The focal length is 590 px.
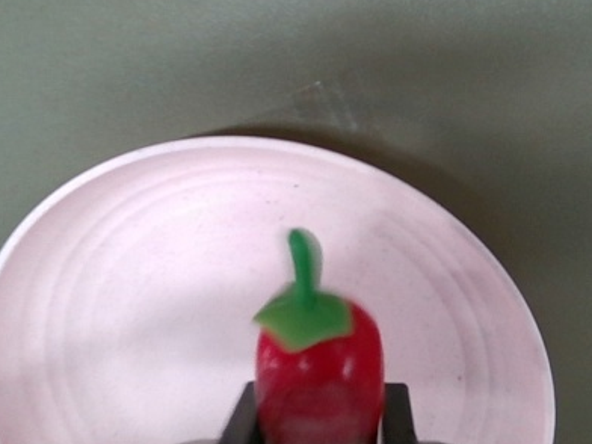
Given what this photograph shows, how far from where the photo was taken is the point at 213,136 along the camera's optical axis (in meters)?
0.197

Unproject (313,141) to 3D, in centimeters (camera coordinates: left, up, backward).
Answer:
(-0.6, 2.6, -19.1)

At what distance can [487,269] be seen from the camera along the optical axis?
0.562ft

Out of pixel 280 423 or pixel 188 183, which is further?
pixel 188 183

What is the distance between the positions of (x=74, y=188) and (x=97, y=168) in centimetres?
1.0

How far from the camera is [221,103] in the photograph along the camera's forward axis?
0.192m

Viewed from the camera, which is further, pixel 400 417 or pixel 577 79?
pixel 577 79

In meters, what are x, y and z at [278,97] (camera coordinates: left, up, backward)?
(0.005, 0.040, -0.187)

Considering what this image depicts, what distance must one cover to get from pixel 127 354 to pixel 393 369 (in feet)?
0.324

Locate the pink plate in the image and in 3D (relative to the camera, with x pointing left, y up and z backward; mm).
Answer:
[117, 296], at (63, -27, -219)

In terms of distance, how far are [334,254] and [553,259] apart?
7.4cm

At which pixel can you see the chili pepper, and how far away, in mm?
(314,387), 134 mm

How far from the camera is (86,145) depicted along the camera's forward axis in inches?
8.10

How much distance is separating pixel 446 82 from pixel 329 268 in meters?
0.072

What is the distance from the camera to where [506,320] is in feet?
0.588

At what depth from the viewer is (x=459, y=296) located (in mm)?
188

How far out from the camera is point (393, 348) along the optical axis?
20.6 centimetres

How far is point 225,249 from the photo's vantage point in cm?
20.5
